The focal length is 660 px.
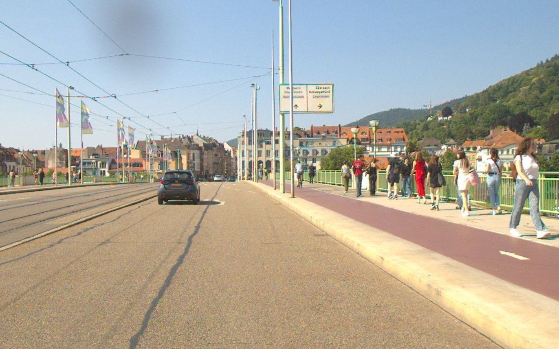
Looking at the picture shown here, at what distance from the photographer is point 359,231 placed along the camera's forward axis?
13431 millimetres

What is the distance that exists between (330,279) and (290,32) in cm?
2309

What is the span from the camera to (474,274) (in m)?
8.10

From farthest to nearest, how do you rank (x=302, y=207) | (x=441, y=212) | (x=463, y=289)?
(x=302, y=207)
(x=441, y=212)
(x=463, y=289)

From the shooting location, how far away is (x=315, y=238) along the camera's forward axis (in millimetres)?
14020

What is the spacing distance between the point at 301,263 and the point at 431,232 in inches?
134

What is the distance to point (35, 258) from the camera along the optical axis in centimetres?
1063

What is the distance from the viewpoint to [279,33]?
121ft

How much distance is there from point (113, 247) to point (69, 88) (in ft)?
214

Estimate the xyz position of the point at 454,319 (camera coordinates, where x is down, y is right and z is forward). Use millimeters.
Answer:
(1357, 1718, 6574)

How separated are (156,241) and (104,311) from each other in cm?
642

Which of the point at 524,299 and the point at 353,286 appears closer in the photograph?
the point at 524,299

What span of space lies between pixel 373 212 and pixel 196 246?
23.4 feet

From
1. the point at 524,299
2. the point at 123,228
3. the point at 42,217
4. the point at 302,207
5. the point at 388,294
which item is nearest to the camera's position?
the point at 524,299

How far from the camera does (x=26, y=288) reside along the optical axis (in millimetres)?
8030

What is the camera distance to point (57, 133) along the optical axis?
221 feet

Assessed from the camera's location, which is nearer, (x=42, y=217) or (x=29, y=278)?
(x=29, y=278)

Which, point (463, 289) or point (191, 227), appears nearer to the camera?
point (463, 289)

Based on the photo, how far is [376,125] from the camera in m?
34.4

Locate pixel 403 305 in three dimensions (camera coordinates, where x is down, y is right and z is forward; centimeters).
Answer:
(137, 135, 728)

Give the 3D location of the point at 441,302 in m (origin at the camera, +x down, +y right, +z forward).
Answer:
(1.36, 1.81, 7.46)

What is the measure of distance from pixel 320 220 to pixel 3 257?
28.0 feet

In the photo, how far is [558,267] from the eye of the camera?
8.47m
